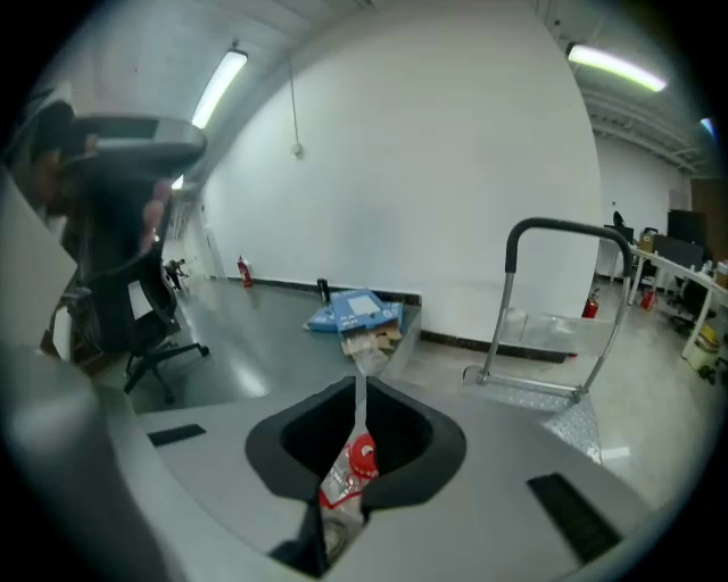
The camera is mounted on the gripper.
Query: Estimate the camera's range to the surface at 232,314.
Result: Approximately 51.4 inches.
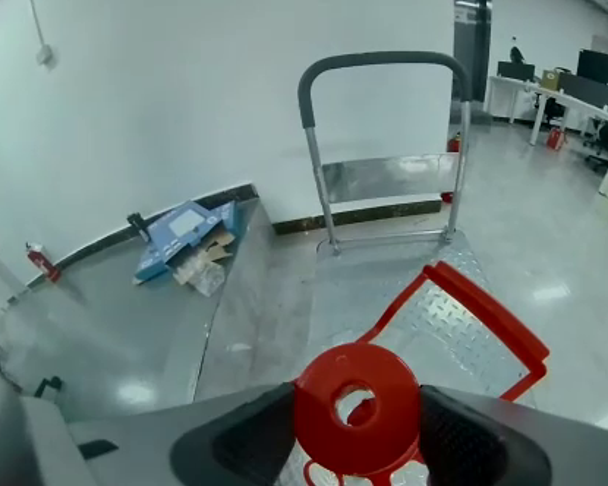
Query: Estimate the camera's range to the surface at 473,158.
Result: Approximately 62.0 inches.
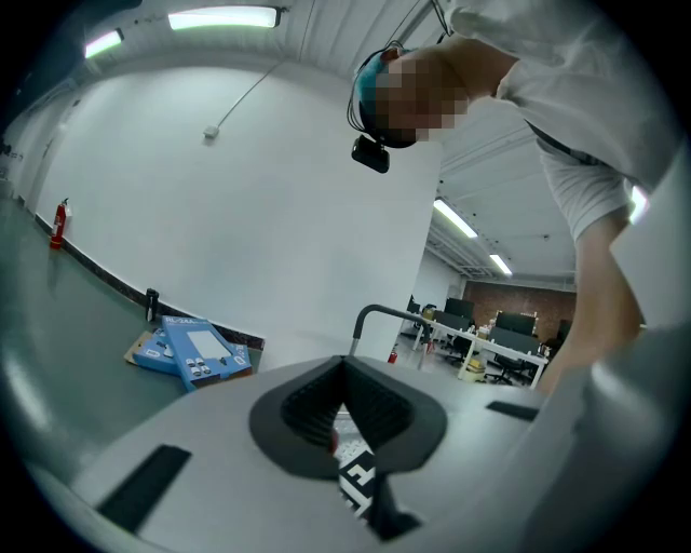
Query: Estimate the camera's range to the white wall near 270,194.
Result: Approximately 34.8 inches.
